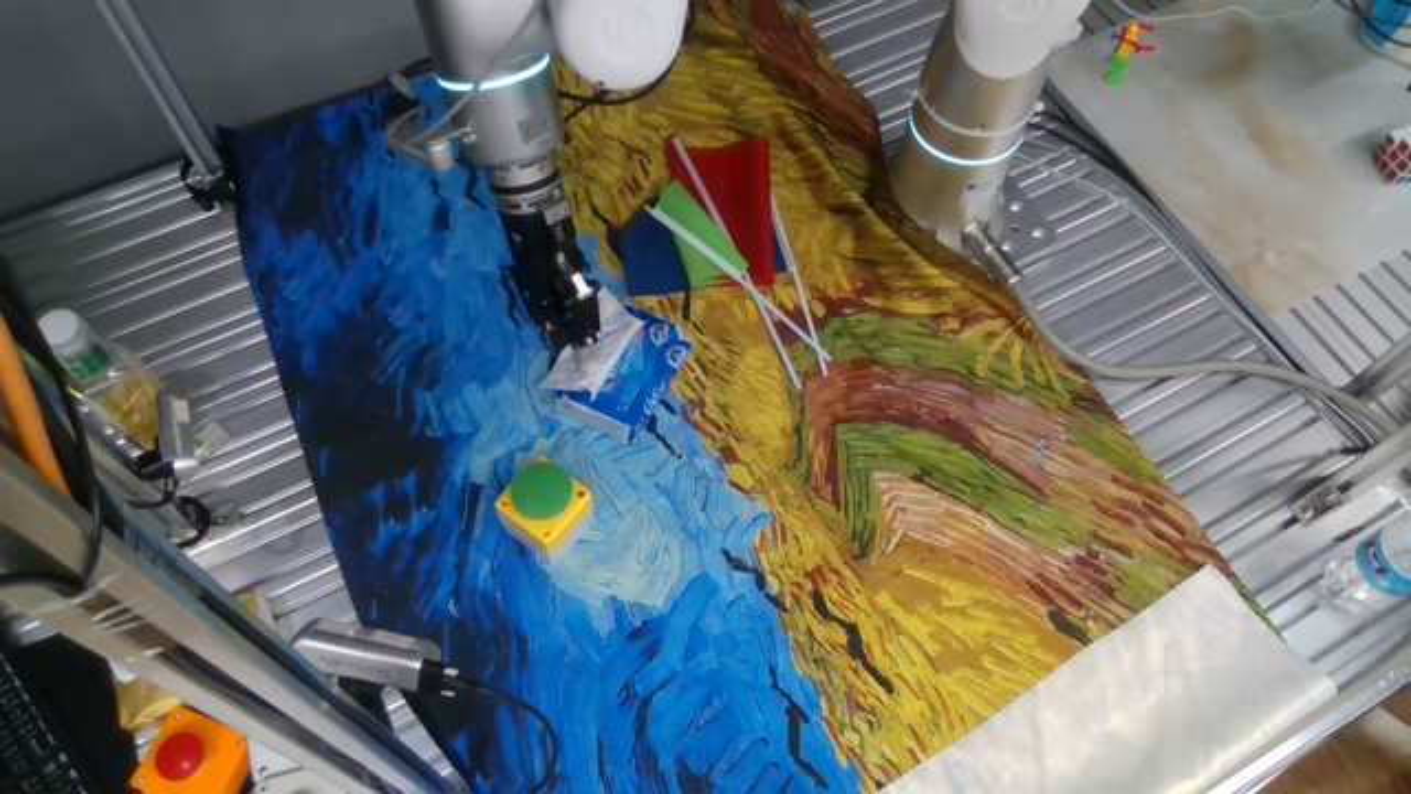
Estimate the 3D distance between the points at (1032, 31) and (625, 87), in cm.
39.3
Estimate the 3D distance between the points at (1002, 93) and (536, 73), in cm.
45.0
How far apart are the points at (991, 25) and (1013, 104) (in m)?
0.111
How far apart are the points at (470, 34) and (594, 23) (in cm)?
14.6
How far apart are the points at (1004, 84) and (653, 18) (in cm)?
39.9
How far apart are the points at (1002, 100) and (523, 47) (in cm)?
46.7
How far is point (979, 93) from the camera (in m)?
0.997
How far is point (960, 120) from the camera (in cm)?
103.4
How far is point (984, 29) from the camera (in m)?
0.927
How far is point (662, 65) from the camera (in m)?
0.780
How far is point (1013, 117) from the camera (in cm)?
102.9
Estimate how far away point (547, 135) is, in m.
0.916
